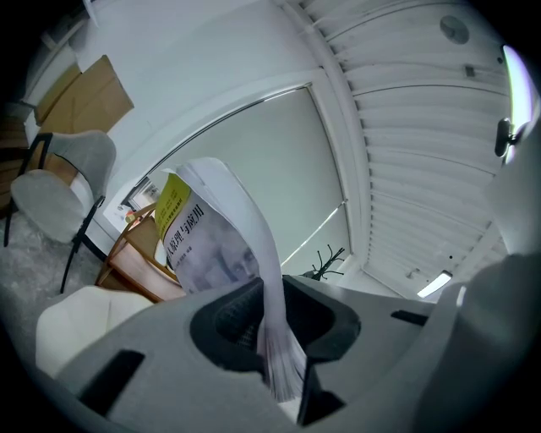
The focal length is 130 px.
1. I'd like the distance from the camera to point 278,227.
~144.3cm
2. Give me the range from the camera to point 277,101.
~97.9cm
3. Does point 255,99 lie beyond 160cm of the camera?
No
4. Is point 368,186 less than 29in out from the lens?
No
